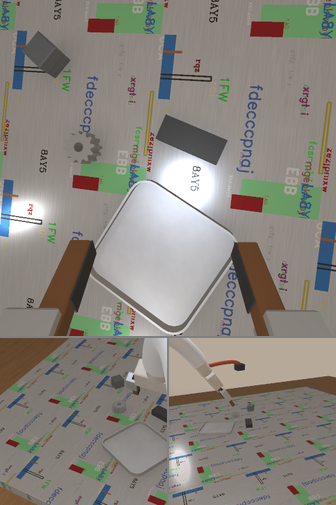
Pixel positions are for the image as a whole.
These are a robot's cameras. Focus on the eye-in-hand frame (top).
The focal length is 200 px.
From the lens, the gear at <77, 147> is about 9.4 inches away.
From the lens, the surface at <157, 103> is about 9.4 inches away.
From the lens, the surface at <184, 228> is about 9.2 inches away.
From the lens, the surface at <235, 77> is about 9.0 inches away.
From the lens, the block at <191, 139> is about 8.6 inches away.
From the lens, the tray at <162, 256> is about 9.3 inches away.
